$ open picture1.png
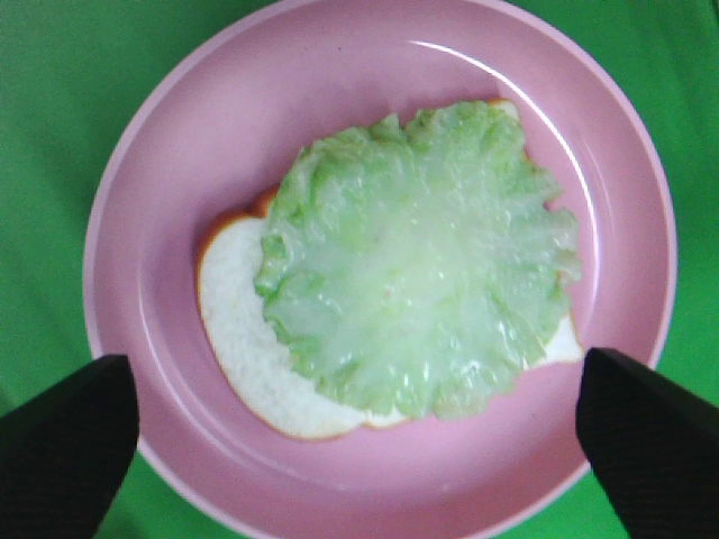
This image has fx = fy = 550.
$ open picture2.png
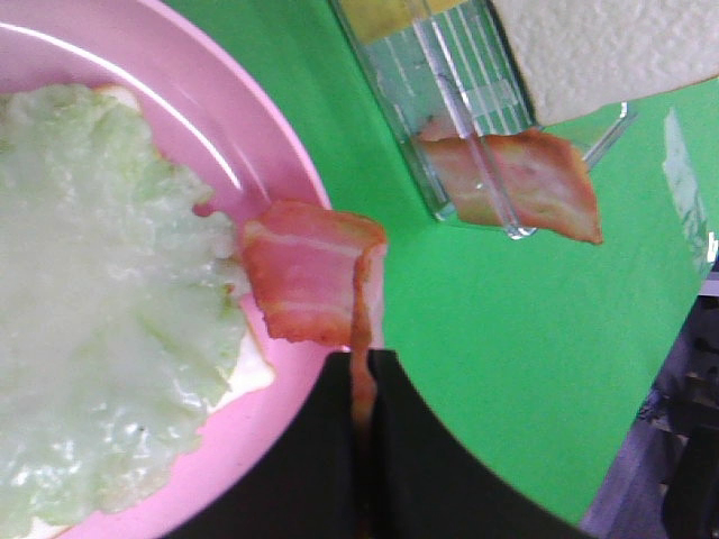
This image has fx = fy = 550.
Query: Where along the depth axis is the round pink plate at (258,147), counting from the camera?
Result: About 189 millimetres.
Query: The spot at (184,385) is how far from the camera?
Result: About 167 millimetres.
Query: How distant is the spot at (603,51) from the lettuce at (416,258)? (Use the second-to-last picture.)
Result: About 117 millimetres.
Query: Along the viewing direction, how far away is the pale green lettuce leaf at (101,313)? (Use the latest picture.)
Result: About 151 millimetres.
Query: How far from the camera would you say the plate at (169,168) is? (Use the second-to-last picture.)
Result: About 189 millimetres.
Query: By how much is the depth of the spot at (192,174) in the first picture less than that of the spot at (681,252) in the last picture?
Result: 261 millimetres.
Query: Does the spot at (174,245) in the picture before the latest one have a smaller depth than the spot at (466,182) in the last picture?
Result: Yes.
